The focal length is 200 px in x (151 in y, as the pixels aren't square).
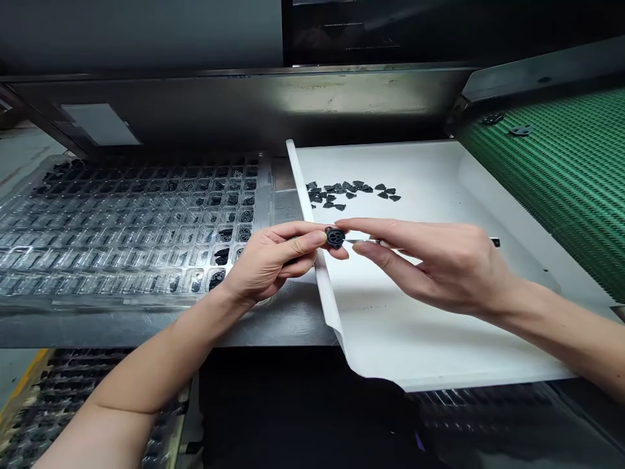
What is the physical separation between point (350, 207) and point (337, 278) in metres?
0.19

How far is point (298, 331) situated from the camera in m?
0.30

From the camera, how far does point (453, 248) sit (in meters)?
0.15

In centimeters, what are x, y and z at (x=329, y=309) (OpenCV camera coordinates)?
(1.6, 10.1, 21.2)

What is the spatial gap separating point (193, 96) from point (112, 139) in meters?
0.84

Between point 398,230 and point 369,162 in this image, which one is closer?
point 398,230

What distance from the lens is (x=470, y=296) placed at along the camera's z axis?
16.7 centimetres

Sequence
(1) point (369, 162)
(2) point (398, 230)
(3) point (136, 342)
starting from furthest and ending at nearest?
1. (1) point (369, 162)
2. (3) point (136, 342)
3. (2) point (398, 230)

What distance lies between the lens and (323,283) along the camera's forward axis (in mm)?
227

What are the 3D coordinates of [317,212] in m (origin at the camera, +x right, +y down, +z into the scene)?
(0.008, -0.059, 0.412)

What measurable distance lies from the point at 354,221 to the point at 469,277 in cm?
9.3

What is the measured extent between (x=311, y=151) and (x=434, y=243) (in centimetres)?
43.4

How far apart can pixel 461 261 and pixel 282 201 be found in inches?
14.45

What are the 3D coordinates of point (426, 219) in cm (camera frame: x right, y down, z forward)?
(21.6, -3.8, 42.7)

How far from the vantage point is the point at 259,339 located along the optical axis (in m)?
0.29

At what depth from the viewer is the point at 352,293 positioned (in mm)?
333

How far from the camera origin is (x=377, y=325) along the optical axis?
0.839 ft

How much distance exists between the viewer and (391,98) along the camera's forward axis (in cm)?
40.3

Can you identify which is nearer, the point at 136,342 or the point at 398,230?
the point at 398,230

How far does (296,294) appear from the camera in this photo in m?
0.33

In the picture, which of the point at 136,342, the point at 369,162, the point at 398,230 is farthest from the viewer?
the point at 369,162

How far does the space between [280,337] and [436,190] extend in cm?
47.6
